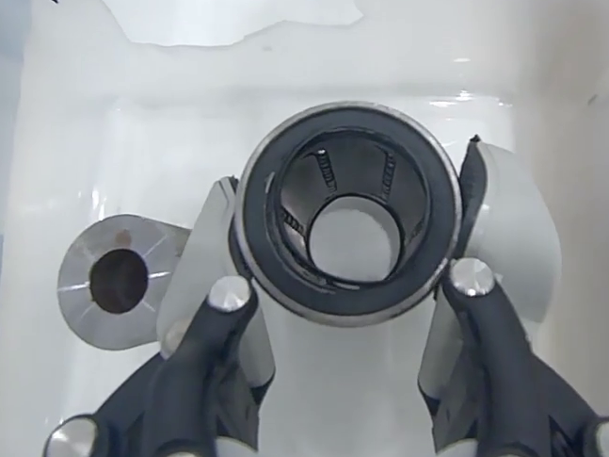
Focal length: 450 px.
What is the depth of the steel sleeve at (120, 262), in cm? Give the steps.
Real size ≈ 3.7 cm
Opposite edges: (95, 345), (135, 215)
Size in pixels = sqrt((135 - 95)^2 + (345 - 215)^2) = 136 px
Distance from the camera = focal length * real size / size in pixels = 450 * 3.7 / 136 = 12.2 cm
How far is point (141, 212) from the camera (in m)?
0.180
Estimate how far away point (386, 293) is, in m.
0.096
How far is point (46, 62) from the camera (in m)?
0.197
